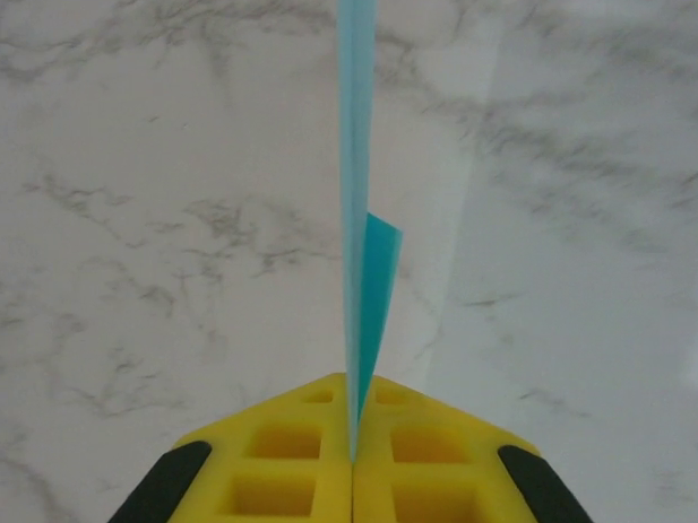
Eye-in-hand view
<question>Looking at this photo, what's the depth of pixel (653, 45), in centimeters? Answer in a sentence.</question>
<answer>From the viewpoint of this photo, pixel (653, 45) is 17.9 cm away.</answer>
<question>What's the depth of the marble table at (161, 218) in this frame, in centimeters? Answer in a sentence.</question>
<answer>The depth of the marble table at (161, 218) is 25.2 cm.</answer>
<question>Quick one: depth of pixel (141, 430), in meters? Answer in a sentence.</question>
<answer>In this image, the depth of pixel (141, 430) is roughly 0.232 m.</answer>
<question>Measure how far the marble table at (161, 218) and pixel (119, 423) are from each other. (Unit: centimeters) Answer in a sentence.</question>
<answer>Between the marble table at (161, 218) and pixel (119, 423), the distance is 11.4 cm.</answer>
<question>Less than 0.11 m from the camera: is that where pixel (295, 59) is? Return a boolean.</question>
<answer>False</answer>
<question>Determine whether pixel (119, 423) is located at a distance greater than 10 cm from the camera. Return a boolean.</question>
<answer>True</answer>
